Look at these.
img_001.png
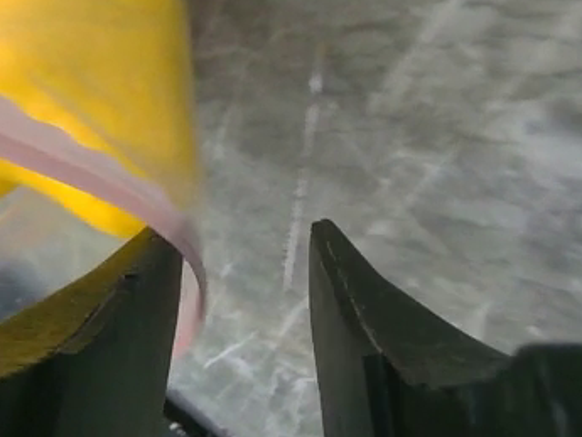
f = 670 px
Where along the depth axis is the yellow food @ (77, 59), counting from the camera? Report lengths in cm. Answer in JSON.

{"result_cm": 16.3}

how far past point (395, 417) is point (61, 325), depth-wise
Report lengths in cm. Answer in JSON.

{"result_cm": 3.6}

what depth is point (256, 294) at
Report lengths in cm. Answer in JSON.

{"result_cm": 29.0}

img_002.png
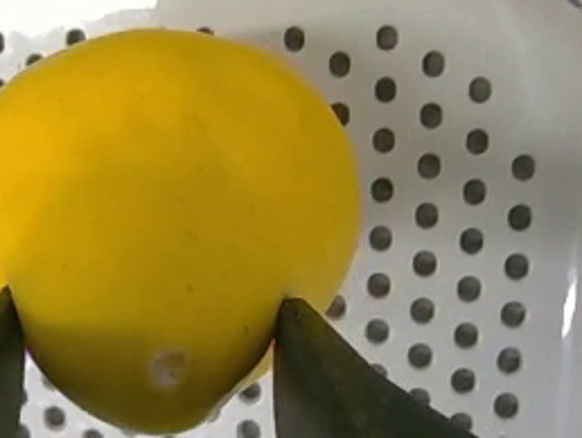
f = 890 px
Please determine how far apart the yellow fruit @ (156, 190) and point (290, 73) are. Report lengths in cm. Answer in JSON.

{"result_cm": 4.0}

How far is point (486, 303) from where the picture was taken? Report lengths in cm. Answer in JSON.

{"result_cm": 22.2}

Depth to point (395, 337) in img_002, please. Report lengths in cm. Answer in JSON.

{"result_cm": 22.5}

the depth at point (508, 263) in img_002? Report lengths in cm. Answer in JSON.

{"result_cm": 22.0}

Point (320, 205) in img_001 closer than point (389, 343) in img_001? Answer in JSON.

{"result": false}

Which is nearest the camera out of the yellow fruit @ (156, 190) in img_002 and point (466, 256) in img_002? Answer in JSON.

{"result": "yellow fruit @ (156, 190) in img_002"}

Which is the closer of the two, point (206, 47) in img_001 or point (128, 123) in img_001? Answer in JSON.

{"result": "point (128, 123) in img_001"}

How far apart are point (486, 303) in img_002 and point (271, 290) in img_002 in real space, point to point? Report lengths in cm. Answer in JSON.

{"result_cm": 9.8}

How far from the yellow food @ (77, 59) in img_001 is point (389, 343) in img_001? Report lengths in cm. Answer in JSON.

{"result_cm": 11.9}

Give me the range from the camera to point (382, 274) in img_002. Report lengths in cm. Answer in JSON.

{"result_cm": 22.4}

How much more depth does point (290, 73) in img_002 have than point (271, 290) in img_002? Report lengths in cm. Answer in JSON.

{"result_cm": 2.1}

